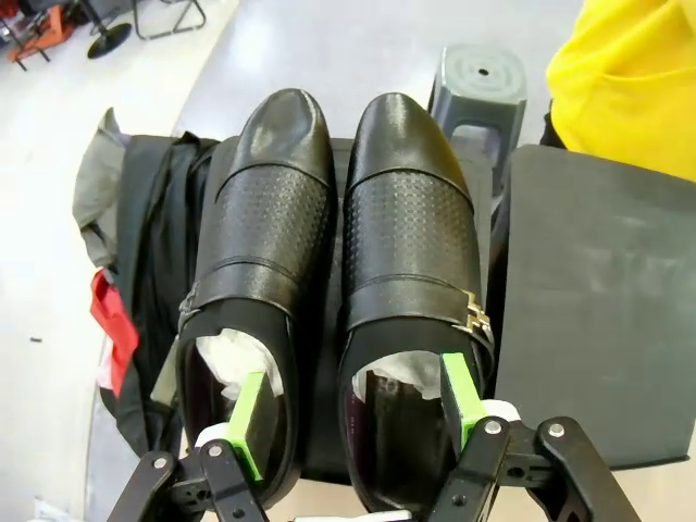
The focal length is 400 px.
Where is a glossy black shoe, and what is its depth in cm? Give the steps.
Pixel: (409, 233)
Opposite edges: (342, 302), (467, 305)
Apparent size = sqrt((467 - 342)^2 + (305 - 302)^2) = 125 px
Actual size ≈ 6.4 cm
Depth = focal length * actual size / apparent size = 400 * 6.4 / 125 = 20.5 cm
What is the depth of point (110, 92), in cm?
179.6
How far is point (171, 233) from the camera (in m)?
0.637
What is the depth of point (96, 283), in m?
0.755
